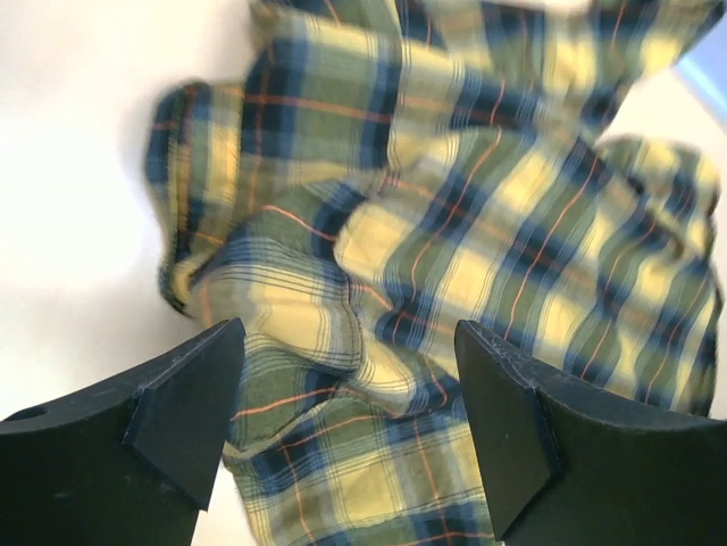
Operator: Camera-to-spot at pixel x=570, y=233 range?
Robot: Depth: 17 inches.
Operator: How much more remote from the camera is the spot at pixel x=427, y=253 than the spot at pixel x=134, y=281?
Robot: Around 3 inches, I think.
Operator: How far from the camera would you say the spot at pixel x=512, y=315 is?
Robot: Approximately 16 inches.
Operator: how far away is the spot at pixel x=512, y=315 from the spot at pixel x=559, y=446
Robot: Approximately 14 inches.
